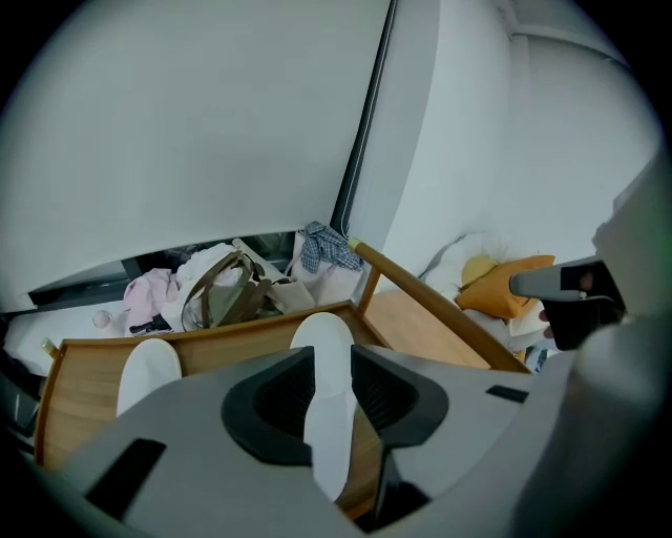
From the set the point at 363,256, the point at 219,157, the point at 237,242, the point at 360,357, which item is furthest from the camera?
the point at 237,242

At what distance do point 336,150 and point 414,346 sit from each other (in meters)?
0.786

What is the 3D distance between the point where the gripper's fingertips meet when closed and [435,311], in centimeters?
13.5

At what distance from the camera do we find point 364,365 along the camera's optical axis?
8.2 cm

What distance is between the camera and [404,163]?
0.407 m

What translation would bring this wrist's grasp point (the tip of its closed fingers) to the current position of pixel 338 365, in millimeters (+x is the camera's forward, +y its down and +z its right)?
(90, 78, 2)

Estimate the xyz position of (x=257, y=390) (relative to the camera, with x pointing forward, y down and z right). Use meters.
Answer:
(0.048, 0.046, -0.028)

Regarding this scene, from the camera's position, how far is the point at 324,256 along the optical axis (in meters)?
0.575

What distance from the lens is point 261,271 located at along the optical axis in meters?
0.465

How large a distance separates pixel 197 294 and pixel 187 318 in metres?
0.082

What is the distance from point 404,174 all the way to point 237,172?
1.712ft

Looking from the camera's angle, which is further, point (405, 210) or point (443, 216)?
point (443, 216)

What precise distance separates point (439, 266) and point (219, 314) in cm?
107.4

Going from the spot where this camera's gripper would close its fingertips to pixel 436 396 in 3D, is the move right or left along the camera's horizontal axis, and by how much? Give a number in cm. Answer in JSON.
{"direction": "right", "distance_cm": 2.8}

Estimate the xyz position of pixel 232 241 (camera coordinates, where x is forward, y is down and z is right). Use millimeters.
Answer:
(539, -113, -378)

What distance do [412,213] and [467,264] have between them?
2.130 ft

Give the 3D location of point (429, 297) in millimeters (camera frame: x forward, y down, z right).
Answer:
(181, 35, 125)

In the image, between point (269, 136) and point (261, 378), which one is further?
point (269, 136)

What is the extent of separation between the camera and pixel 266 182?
47.8 cm

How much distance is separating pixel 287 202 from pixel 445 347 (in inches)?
32.99

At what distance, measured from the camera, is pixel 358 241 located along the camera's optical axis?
0.990 ft

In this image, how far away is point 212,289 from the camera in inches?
15.44

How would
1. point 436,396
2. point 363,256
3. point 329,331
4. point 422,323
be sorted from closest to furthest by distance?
1. point 436,396
2. point 329,331
3. point 363,256
4. point 422,323

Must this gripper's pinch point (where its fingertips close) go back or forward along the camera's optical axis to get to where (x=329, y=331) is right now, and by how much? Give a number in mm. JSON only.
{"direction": "forward", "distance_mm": 140}

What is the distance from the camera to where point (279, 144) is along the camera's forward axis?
16.47 inches

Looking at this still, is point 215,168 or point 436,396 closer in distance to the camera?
point 436,396

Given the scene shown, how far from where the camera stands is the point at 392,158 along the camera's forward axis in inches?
17.33
